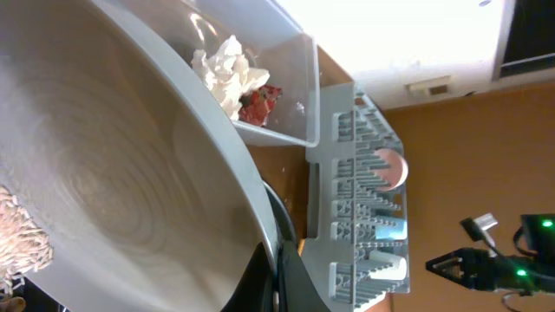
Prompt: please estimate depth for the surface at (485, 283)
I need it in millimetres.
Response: Somewhere near 460mm.

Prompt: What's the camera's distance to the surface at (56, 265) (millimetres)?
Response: The camera is 156mm from the surface at (56, 265).

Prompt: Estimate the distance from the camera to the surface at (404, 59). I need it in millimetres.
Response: The surface at (404, 59) sits about 738mm away.

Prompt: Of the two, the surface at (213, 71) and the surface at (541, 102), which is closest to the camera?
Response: The surface at (213, 71) is the nearer one.

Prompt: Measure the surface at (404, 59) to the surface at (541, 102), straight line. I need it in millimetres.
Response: Somewhere around 451mm.

